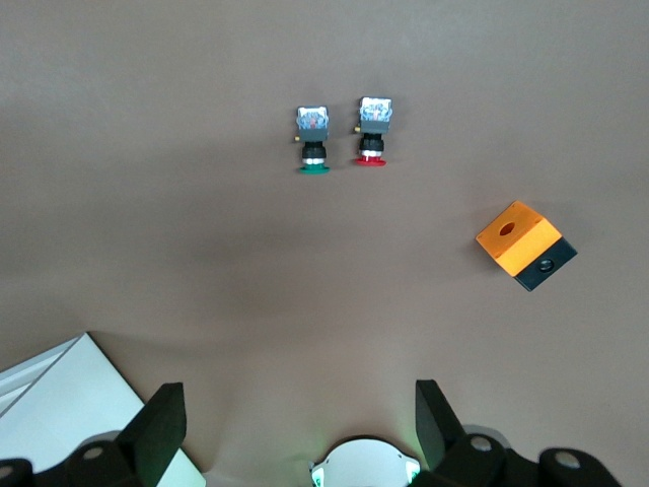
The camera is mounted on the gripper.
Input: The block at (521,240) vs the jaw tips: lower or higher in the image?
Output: higher
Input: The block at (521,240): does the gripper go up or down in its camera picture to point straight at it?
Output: up
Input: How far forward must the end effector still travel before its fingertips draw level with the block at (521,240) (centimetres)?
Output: 28.8
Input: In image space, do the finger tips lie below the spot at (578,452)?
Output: no
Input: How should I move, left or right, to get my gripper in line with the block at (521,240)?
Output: right
